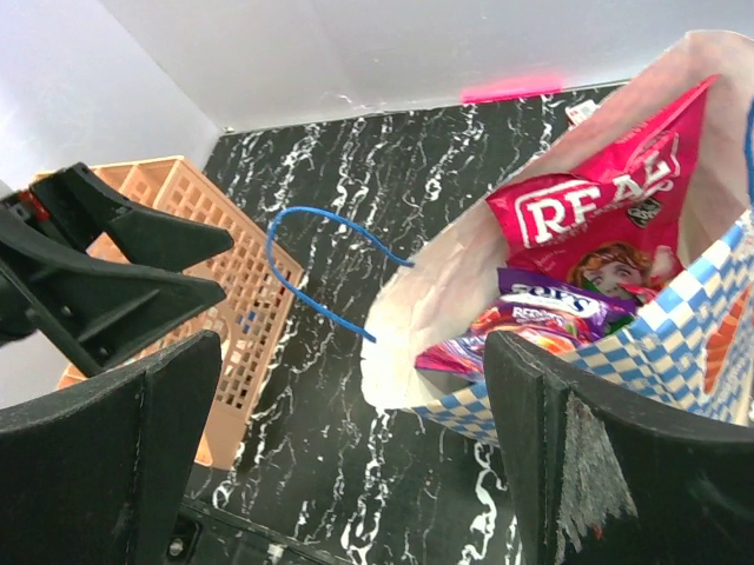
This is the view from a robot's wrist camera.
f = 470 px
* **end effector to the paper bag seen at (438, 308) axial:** 17.8 cm.
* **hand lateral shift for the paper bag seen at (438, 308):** 6.8 cm to the right.
